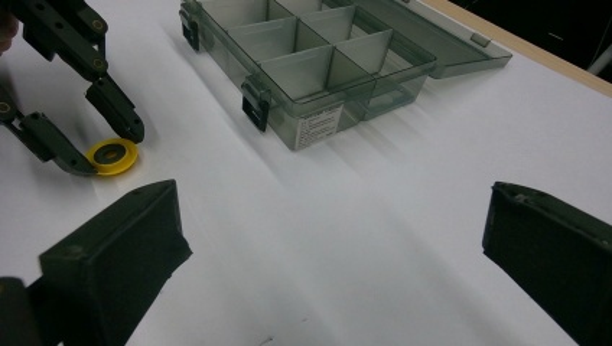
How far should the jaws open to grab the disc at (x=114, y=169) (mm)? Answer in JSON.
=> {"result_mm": 25}
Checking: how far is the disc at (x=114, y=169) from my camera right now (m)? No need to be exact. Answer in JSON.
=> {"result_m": 0.18}
